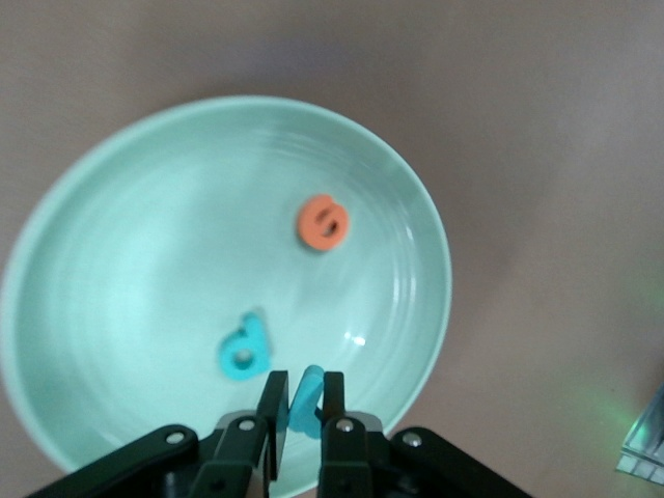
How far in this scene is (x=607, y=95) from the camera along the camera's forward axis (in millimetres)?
255

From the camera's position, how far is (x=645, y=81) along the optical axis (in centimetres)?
26.3

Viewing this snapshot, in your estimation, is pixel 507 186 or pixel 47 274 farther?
pixel 507 186

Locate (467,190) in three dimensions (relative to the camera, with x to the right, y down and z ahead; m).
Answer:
(0.078, -0.035, 0.235)

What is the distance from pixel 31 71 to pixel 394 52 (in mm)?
154

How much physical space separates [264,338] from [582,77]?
24.4 cm

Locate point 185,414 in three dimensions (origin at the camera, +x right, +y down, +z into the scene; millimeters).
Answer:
(-75, 82, 200)

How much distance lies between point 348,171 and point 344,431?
119mm

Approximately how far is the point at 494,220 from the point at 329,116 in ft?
0.443

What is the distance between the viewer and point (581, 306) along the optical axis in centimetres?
30.2

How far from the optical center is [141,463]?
0.100 metres

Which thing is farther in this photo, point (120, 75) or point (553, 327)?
point (553, 327)

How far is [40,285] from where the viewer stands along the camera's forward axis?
0.153 meters

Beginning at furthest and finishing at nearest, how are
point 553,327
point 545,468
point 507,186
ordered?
point 545,468 → point 553,327 → point 507,186

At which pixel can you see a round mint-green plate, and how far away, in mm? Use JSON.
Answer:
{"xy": [125, 208], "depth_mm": 165}

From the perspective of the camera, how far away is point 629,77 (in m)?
0.257

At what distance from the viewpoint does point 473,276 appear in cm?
25.5

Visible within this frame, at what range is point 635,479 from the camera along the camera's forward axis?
410mm
